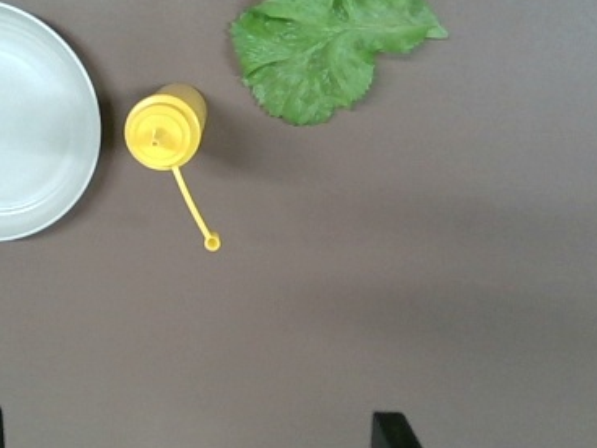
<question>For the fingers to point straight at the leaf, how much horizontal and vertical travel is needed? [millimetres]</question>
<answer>The offset is 73mm to the right and 142mm up.</answer>
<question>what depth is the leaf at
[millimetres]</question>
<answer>Around 507mm.</answer>
